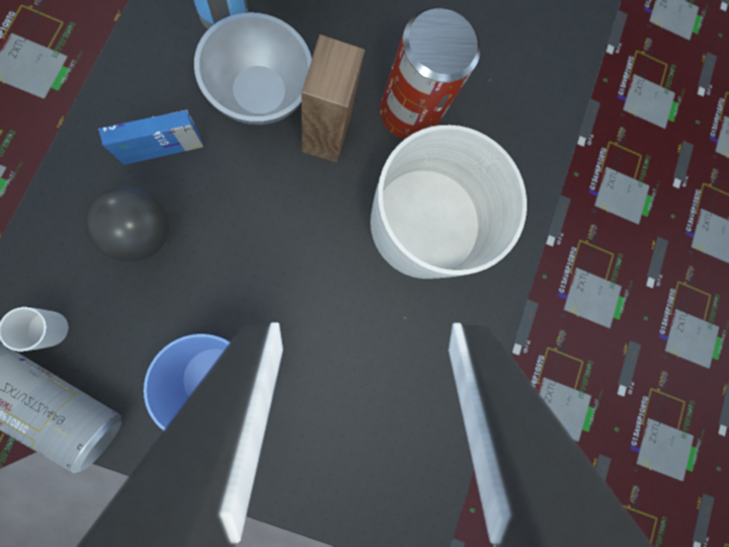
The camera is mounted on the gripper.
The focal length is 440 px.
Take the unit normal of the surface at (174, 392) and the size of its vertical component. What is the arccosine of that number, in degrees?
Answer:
73
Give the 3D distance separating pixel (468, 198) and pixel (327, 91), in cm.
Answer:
19.7
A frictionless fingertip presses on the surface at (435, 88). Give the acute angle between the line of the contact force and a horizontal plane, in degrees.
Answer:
0
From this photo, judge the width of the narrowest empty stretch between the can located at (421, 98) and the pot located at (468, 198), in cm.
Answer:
2.5
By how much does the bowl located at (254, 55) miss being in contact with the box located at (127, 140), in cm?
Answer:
2.2
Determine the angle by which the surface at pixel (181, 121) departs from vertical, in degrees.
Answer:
89
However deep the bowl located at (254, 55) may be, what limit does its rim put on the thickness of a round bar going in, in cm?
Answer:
10.1
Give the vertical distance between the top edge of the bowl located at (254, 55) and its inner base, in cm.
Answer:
4.1
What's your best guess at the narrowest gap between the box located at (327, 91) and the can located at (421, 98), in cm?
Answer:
3.2
